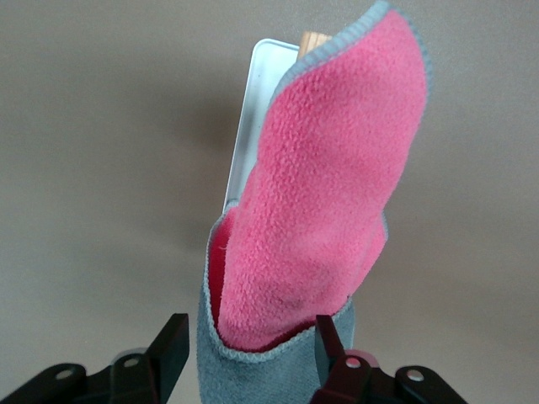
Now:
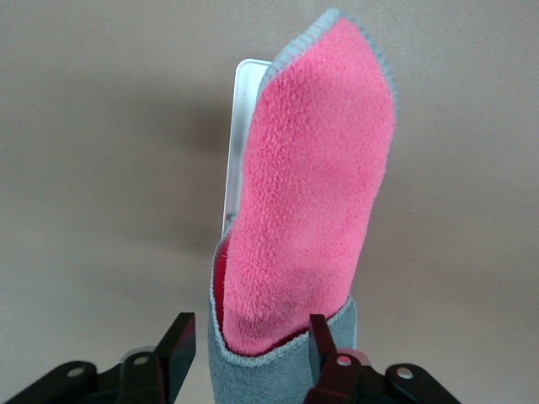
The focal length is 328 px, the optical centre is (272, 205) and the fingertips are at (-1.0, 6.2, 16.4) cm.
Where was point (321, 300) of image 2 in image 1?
[329, 298]
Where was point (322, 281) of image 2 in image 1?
[334, 279]
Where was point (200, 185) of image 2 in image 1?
[204, 172]
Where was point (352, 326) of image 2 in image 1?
[351, 326]
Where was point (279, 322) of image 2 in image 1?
[284, 317]
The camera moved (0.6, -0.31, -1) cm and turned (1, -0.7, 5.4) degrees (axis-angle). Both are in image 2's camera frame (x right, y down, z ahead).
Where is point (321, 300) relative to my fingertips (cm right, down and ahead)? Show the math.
In image 1: (329, 298)
Lens distortion: small, but there's too little parallax to triangulate reliably
Estimated depth ≈ 17.2 cm
Right of the camera = (x - centre x) × depth / focal length = (321 - 272) × 17.2 / 328 = 2.6 cm
Down from the camera = (y - centre y) × depth / focal length = (300 - 205) × 17.2 / 328 = 5.0 cm
From the fingertips = (right, down, depth) - fingertips = (2.6, 5.0, 17.2) - (-1.0, 6.2, 16.4) = (3.6, -1.2, 0.8) cm
If I closed now, would that point be between the fingertips? maybe
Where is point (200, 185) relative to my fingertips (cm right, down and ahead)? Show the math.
In image 1: (204, 172)
Lens distortion: small
Corrected for the turn = (204, 172) rotated by (-1, 0.7, -5.4) degrees = (206, 184)
Disparity in x = 206 - 200 = 6 px, too small to triangulate
Estimated depth ≈ 26.9 cm
Right of the camera = (x - centre x) × depth / focal length = (200 - 272) × 26.9 / 328 = -5.9 cm
Down from the camera = (y - centre y) × depth / focal length = (185 - 205) × 26.9 / 328 = -1.6 cm
From the fingertips = (right, down, depth) - fingertips = (-5.9, -1.6, 26.9) - (-1.0, 6.2, 16.4) = (-4.9, -7.8, 10.5) cm
If I closed now, would that point be between the fingertips? no
